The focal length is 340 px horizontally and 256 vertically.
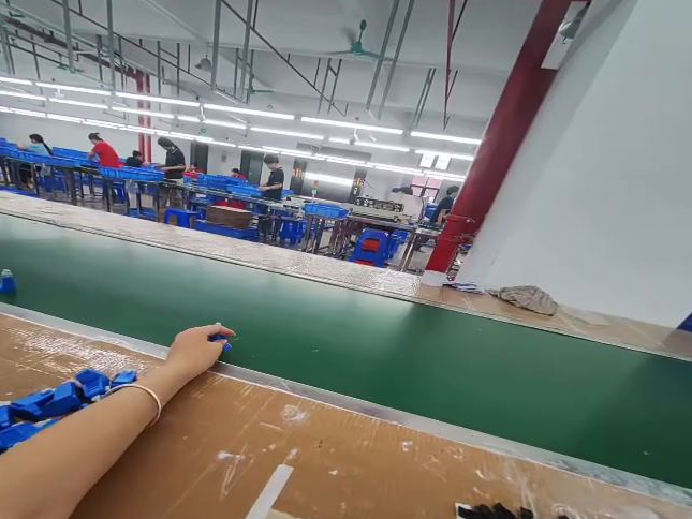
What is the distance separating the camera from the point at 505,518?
26.5 centimetres

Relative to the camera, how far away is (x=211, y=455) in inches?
11.38

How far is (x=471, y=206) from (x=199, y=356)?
1.857 meters

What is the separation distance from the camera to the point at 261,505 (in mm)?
242

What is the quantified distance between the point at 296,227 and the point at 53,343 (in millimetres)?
5385

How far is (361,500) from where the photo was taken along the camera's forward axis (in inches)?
10.37

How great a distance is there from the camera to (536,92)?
1909mm

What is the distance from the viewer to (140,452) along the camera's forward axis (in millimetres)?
283

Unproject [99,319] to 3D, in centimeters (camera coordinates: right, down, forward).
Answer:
(-53.8, 17.2, 70.5)

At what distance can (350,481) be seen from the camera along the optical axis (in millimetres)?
284

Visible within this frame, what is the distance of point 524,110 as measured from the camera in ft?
6.093

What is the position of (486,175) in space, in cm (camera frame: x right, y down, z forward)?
(70.7, -54.1, 192.7)

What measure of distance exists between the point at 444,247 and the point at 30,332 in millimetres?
1862

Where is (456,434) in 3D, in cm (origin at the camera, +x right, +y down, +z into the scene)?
(14.1, 29.0, 38.6)

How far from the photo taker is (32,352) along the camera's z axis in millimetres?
429

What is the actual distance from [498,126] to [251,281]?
1.509 meters

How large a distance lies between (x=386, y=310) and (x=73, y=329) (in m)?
0.827

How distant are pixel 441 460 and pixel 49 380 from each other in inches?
19.20
